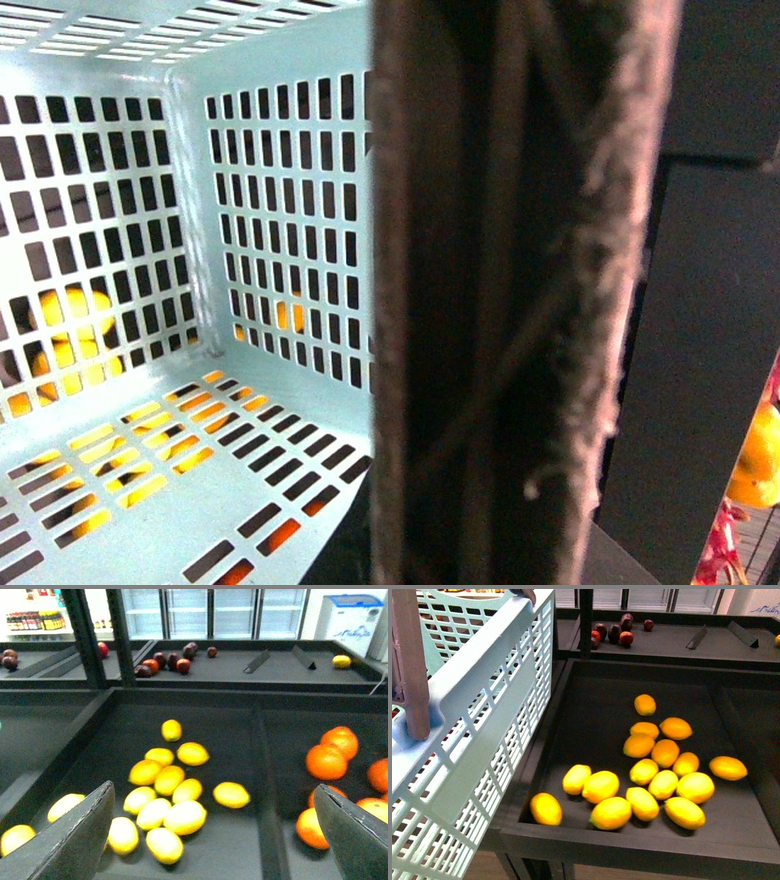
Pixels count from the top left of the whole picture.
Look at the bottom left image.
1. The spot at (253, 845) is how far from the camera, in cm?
Approx. 48.9 centimetres
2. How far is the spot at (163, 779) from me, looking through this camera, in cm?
Approx. 58.9 centimetres
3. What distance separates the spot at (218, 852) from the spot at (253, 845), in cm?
Approx. 7.5 centimetres
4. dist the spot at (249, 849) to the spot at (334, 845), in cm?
Approx. 44.3 centimetres
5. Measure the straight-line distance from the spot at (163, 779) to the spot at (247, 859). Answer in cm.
Approx. 25.4 centimetres
